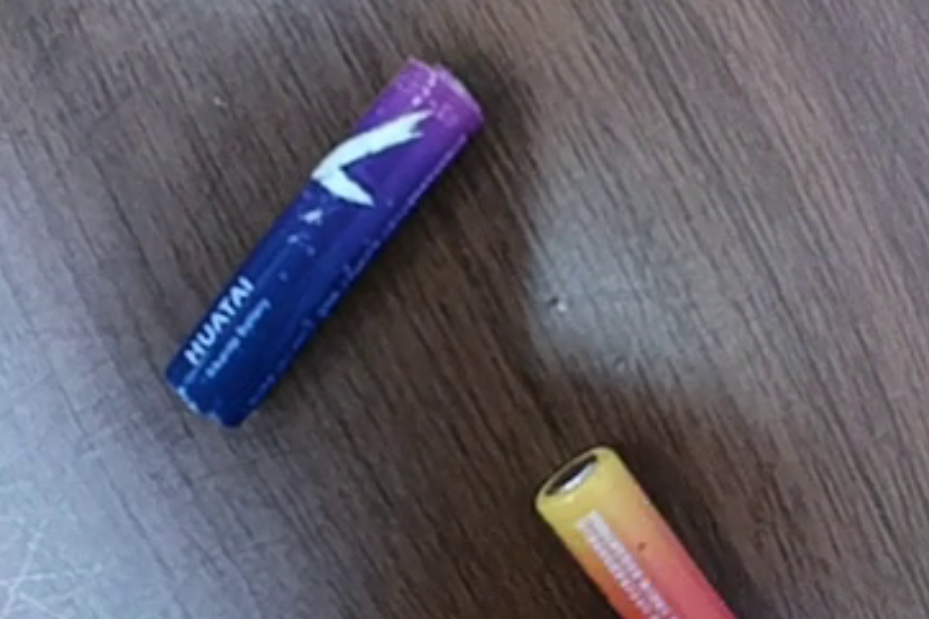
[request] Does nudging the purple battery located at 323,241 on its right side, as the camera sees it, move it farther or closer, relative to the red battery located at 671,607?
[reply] Farther
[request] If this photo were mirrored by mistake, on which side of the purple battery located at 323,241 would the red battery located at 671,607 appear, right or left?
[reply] Left
